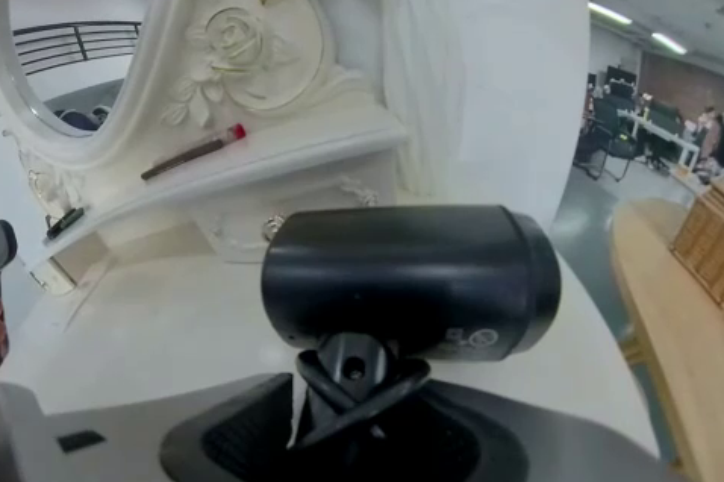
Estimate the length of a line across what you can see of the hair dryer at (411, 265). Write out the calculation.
Real span ≈ 6.4 cm
Edge pixels: (411, 206), (411, 355)
Span in the image = 355 − 206 = 149 px
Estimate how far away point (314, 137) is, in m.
0.142
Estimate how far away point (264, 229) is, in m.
0.166
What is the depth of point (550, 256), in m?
0.078
